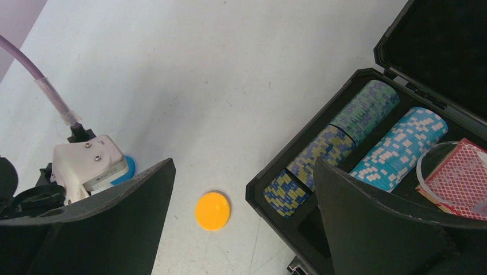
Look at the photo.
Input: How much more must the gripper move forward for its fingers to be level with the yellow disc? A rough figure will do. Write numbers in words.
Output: two inches
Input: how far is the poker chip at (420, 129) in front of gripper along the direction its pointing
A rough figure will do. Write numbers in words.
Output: three inches
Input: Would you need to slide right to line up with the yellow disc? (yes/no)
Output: no
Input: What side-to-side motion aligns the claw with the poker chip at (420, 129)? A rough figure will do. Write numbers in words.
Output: seven inches right
